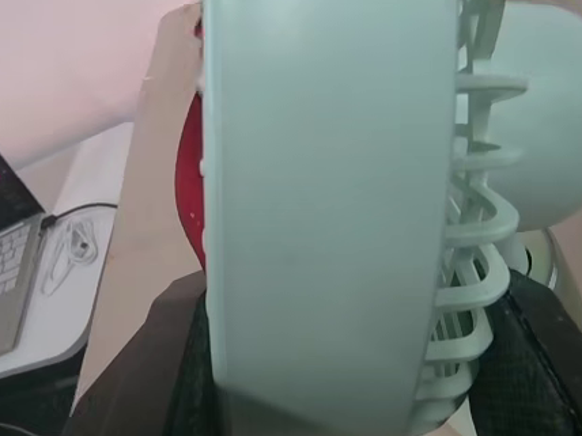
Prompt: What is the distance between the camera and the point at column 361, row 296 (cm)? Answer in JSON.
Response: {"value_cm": 6.1}

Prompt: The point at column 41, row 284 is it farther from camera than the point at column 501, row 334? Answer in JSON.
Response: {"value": true}

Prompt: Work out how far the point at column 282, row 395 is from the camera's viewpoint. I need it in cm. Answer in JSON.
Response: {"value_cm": 6.6}

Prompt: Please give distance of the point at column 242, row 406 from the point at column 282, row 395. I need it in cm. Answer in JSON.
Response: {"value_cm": 0.5}

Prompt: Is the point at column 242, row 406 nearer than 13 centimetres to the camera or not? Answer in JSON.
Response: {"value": true}

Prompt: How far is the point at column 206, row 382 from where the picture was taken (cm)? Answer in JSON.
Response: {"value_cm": 6.7}

